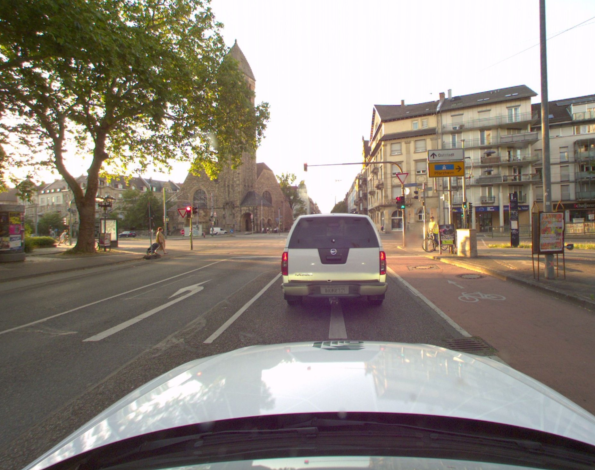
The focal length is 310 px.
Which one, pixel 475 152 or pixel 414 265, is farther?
pixel 475 152

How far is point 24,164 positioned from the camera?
81.9 feet

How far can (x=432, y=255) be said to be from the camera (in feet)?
39.7

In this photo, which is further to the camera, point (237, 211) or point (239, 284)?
point (237, 211)

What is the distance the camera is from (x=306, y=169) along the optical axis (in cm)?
2194

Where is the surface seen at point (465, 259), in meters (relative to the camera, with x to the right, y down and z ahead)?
(5.78, 0.82, 10.08)

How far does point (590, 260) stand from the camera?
855cm

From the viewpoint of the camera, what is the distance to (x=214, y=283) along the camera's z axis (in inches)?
349

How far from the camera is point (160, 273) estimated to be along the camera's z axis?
11632mm

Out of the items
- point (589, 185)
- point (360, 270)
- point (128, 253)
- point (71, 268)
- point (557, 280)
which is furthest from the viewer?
point (589, 185)

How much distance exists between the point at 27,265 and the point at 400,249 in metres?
17.8

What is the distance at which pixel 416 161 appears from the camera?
46994 mm

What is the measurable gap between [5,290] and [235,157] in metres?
14.0

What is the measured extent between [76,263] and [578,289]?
60.8ft

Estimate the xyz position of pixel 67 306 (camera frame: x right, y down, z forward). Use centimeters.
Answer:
(-469, 145, 714)

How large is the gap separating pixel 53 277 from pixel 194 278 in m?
6.30

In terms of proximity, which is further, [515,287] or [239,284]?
[239,284]

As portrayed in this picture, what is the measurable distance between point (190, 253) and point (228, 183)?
63.0 meters

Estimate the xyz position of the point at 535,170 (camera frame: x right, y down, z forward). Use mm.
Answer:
(35589, -9424, 41975)

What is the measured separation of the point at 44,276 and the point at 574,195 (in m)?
56.2

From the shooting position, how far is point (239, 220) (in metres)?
79.6

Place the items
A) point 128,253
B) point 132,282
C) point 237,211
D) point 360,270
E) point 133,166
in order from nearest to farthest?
1. point 360,270
2. point 132,282
3. point 128,253
4. point 133,166
5. point 237,211

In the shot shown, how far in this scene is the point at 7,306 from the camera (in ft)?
25.3
